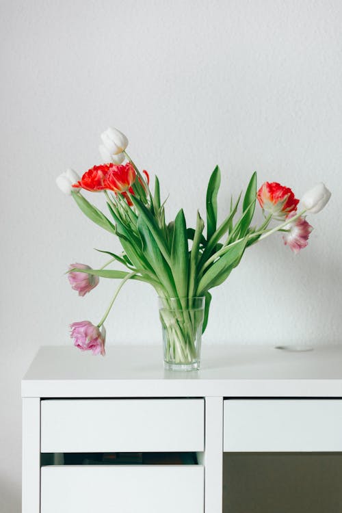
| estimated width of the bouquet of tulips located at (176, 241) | 0.48 meters |
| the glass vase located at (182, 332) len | 0.14 meters |
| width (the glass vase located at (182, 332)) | 0.08 meters |
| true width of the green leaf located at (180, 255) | 0.03 meters |
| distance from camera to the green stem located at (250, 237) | 1.90 meters |
